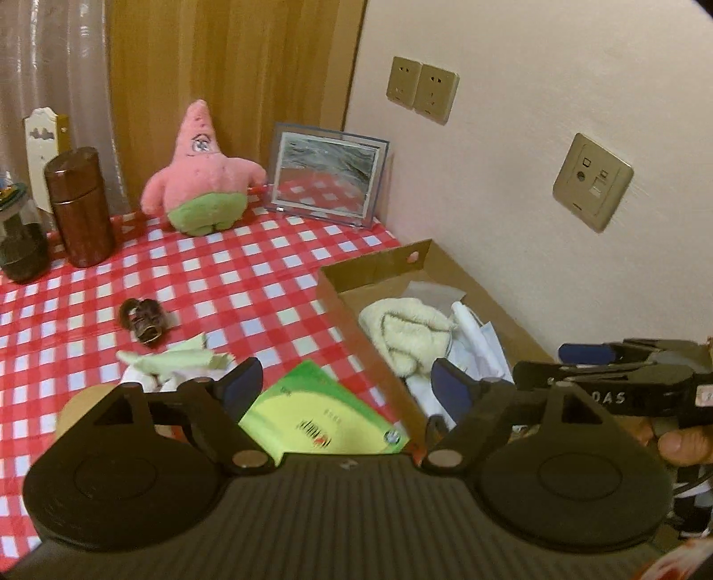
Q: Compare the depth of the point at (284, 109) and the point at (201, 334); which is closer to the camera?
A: the point at (201, 334)
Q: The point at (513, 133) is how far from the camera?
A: 36.9 centimetres
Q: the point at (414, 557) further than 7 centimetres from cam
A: no
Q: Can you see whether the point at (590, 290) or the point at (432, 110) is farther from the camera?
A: the point at (432, 110)
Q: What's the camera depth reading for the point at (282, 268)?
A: 53.0 centimetres
